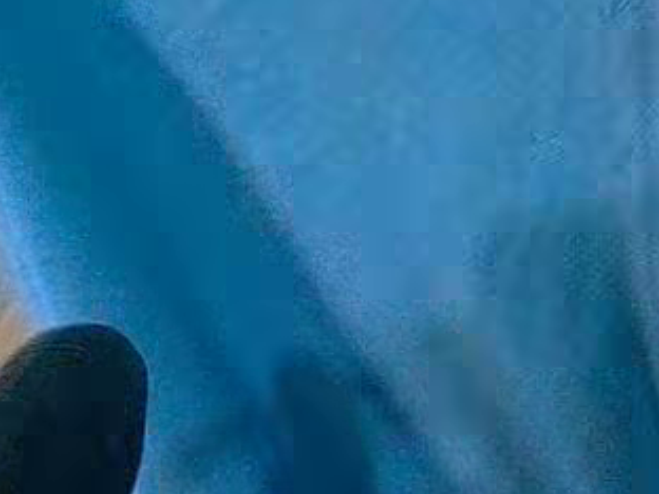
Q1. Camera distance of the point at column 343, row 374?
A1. About 0.136 m.

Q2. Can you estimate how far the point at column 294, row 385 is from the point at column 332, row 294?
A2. Around 0.018 m, point to point.

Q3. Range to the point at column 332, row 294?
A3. Around 0.133 m.

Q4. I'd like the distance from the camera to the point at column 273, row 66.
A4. Looks like 0.130 m.

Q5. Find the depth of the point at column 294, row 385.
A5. It's roughly 0.140 m from the lens.

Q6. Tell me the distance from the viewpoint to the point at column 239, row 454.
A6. I'd estimate 0.139 m.

